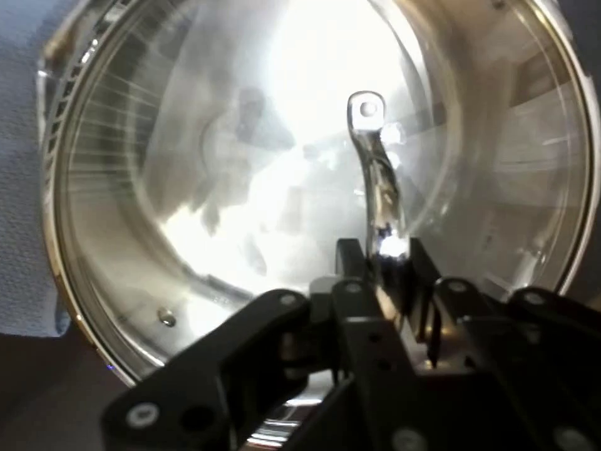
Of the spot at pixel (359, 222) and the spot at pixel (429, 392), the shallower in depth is the spot at pixel (429, 392).
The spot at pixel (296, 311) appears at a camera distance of 4.6 in.
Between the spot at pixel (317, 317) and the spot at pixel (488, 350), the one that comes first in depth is the spot at pixel (488, 350).
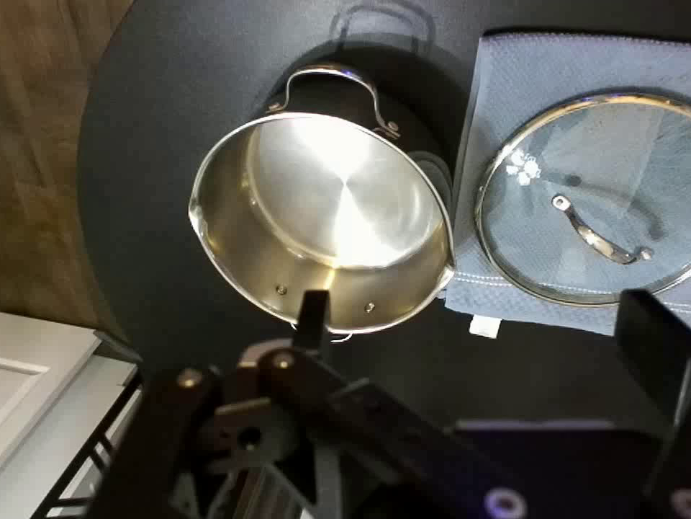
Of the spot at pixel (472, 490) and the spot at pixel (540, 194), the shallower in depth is the spot at pixel (472, 490).
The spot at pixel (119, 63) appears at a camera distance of 22.5 in.
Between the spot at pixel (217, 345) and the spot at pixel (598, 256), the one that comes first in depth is the spot at pixel (598, 256).
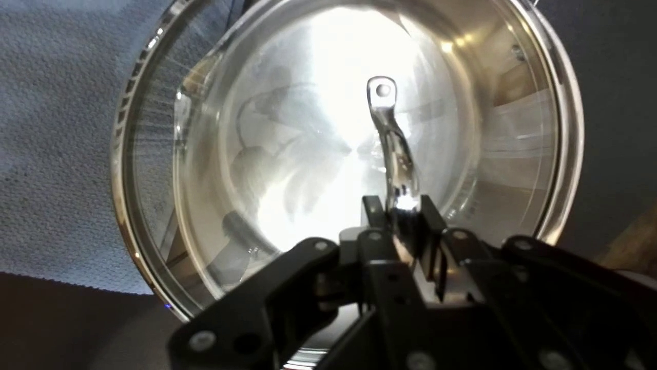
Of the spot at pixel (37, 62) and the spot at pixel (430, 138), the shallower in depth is the spot at pixel (37, 62).
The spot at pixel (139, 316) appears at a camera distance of 13.4 in.
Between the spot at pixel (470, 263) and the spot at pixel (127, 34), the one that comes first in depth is the spot at pixel (470, 263).
